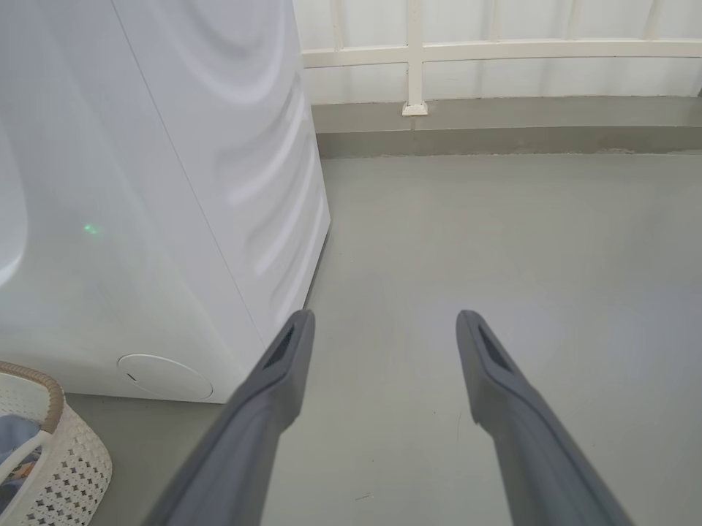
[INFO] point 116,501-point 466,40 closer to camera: point 116,501
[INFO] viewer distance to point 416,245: 27.3 inches
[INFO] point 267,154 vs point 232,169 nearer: point 232,169
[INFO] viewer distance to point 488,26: 35.1 inches
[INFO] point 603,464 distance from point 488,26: 38.2 inches
